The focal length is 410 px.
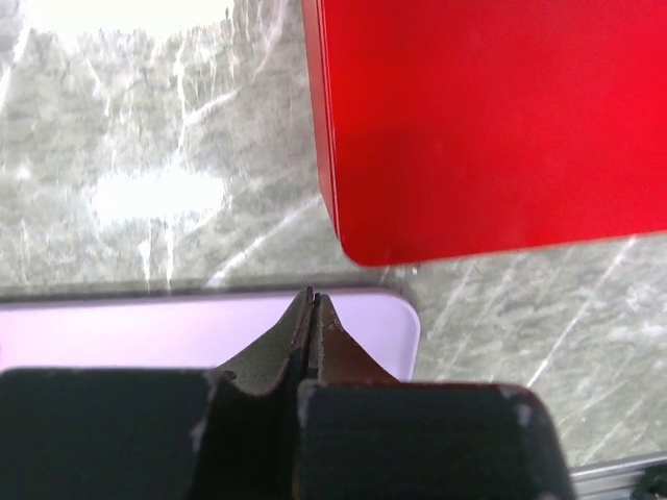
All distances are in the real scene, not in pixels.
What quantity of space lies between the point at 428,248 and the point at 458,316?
0.14 metres

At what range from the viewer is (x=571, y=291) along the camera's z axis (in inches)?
11.23

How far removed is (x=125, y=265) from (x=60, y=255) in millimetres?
33

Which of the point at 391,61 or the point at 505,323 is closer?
the point at 391,61

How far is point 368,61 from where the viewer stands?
126 millimetres

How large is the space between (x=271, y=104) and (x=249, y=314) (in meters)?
0.12

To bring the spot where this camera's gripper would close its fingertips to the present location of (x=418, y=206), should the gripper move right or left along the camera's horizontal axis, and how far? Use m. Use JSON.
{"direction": "right", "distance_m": 0.038}

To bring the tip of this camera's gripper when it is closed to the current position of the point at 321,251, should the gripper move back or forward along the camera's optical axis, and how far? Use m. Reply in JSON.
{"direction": "forward", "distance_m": 0.091}

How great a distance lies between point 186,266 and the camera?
0.761 feet

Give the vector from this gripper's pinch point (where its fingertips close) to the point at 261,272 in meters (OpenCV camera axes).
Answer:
(-0.036, -0.006, 0.092)

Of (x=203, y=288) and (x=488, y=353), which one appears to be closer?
(x=203, y=288)

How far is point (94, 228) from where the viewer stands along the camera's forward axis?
213 mm

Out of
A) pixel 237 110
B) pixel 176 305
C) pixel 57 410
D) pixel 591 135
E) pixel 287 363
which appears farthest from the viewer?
pixel 176 305

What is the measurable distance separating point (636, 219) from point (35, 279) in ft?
0.97

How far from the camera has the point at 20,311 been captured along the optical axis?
224mm

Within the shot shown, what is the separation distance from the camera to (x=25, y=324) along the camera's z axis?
0.758 ft

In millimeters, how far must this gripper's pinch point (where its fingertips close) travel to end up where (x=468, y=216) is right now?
67

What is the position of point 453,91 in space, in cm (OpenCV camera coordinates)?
(4.0, -5.3, 13.4)

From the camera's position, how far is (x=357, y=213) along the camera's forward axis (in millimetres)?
149

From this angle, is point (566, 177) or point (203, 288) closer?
point (566, 177)

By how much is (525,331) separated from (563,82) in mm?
208

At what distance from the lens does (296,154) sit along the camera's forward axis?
0.21 meters

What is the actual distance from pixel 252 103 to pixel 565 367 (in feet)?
1.00

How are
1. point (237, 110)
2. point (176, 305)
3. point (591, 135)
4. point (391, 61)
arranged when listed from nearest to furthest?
point (391, 61), point (591, 135), point (237, 110), point (176, 305)

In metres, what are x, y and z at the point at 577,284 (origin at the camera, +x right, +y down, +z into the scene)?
(0.172, 0.023, 0.283)

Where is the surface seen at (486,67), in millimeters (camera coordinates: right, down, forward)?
(50, -60, 131)

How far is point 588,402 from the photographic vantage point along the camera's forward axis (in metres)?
0.35
